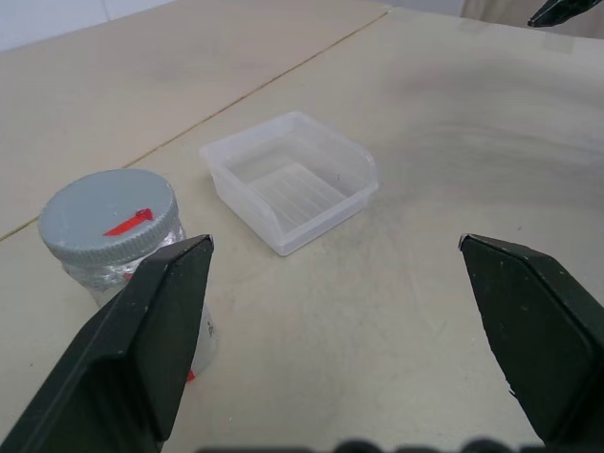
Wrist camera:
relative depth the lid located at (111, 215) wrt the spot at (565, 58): -380 millimetres
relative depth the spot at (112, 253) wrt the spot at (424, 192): -177 millimetres
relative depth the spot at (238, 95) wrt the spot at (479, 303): 324 millimetres
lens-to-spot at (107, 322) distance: 62 millimetres
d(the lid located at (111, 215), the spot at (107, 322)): 87 millimetres
